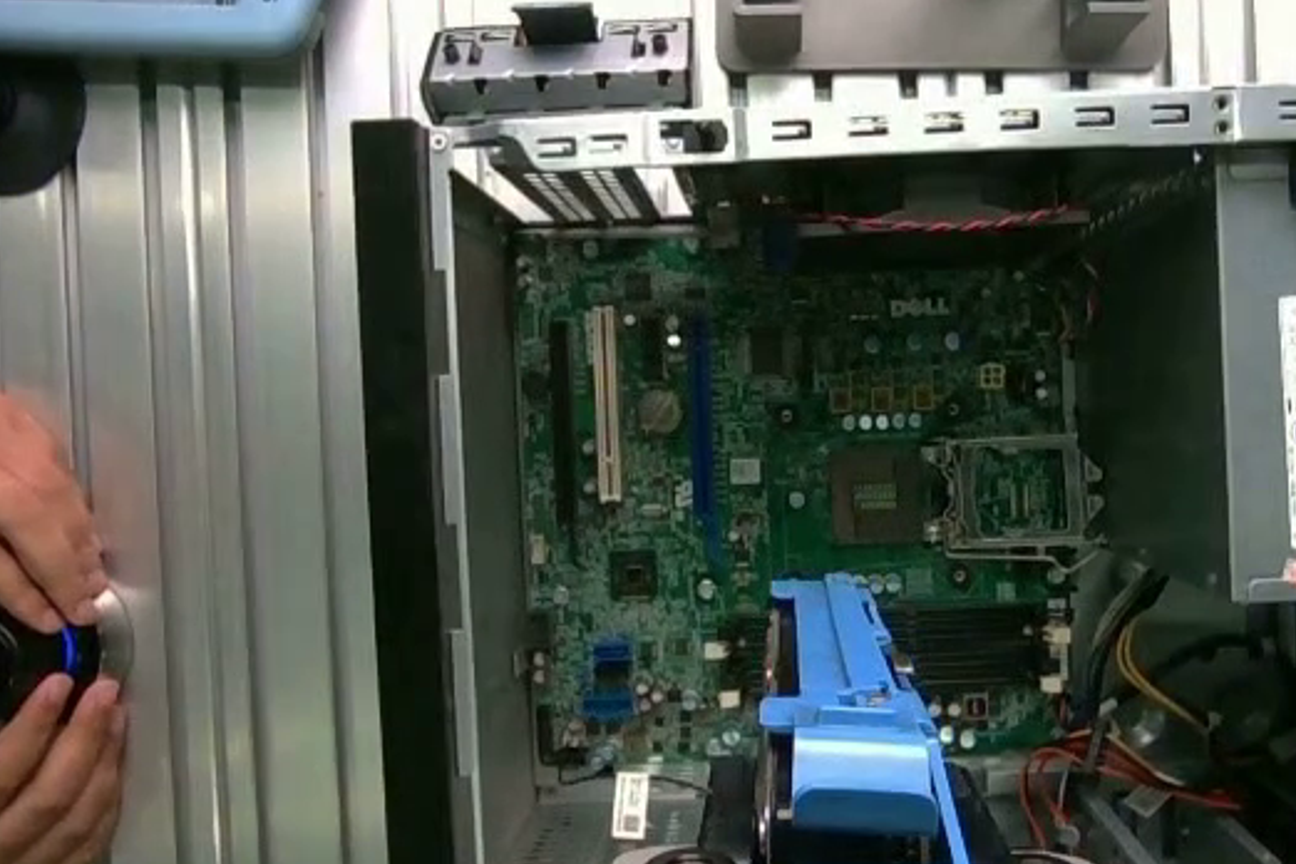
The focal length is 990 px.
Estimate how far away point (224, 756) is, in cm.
46.5
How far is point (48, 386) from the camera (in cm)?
45.9
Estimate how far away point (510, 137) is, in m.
0.28
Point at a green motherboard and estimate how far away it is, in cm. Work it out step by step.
Pixel: (748, 420)
Edges: (526, 500), (1082, 486)
Size in pixels = sqrt((1082 - 526)^2 + (500 - 486)^2) = 556 px
Real size: about 24.4 cm
Distance = focal length * real size / size in pixels = 990 * 24.4 / 556 = 43.4 cm
